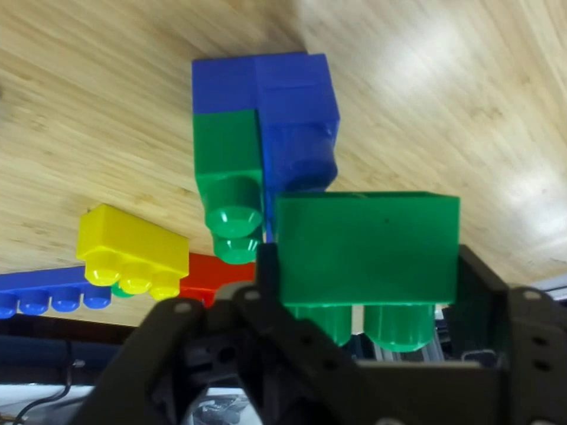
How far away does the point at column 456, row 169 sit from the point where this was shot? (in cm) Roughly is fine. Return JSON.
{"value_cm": 37}
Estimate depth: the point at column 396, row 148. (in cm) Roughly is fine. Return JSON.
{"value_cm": 33}
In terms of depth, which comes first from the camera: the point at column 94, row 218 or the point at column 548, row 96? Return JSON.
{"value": "point at column 548, row 96"}
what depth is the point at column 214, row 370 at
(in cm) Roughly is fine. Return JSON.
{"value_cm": 12}
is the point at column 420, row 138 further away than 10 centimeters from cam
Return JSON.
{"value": true}
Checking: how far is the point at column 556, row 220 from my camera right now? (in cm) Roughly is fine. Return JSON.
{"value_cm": 48}
